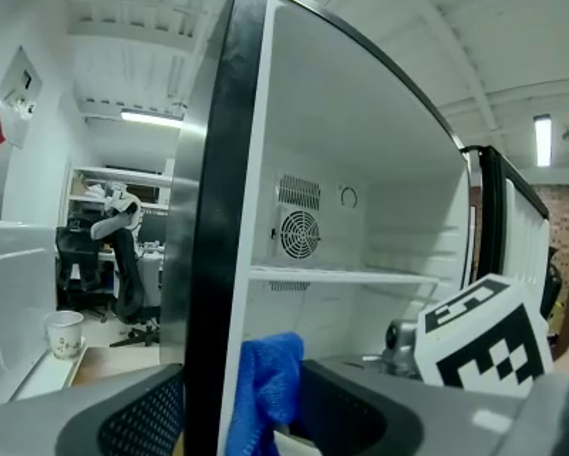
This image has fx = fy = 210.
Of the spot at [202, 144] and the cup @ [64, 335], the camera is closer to the spot at [202, 144].
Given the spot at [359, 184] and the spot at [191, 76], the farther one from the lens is the spot at [191, 76].
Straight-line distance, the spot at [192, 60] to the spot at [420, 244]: 107 in.
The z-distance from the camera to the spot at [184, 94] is 98 in.
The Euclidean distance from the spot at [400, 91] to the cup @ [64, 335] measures 24 in.
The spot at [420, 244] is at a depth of 14 in.
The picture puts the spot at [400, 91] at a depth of 8 in.
